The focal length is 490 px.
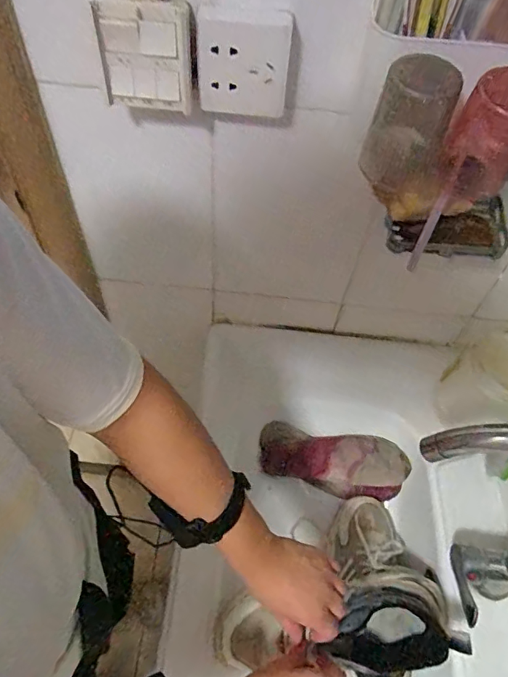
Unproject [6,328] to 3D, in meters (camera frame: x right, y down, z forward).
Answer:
(-0.153, -0.006, 0.301)

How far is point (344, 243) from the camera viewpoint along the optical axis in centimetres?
69.6

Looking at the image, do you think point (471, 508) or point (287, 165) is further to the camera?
point (471, 508)

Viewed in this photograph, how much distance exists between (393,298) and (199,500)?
18.09 inches

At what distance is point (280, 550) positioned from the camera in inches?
19.61

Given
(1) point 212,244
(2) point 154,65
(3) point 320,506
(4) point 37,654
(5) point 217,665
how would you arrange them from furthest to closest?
1. (3) point 320,506
2. (1) point 212,244
3. (5) point 217,665
4. (2) point 154,65
5. (4) point 37,654

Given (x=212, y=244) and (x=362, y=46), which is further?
(x=212, y=244)

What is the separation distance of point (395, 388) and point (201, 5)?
58.2 cm

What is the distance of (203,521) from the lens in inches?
18.10

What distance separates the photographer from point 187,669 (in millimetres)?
559

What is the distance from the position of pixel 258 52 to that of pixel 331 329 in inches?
17.48

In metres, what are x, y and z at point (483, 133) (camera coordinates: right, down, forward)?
(0.191, -0.171, 0.415)

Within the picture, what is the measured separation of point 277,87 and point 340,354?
17.38 inches

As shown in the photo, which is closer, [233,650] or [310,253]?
[233,650]

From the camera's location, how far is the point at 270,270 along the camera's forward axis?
732mm

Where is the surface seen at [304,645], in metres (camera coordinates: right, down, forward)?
(0.057, 0.344, 0.540)

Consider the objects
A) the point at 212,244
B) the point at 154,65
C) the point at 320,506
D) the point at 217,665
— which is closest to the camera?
the point at 154,65

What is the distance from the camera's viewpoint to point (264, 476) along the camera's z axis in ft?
2.511

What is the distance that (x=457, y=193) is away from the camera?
48.9 centimetres

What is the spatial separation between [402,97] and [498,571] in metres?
0.517

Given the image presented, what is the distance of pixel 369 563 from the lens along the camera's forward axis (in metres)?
0.664

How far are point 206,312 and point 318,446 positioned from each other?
0.920 ft

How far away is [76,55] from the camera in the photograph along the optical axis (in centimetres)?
46.3
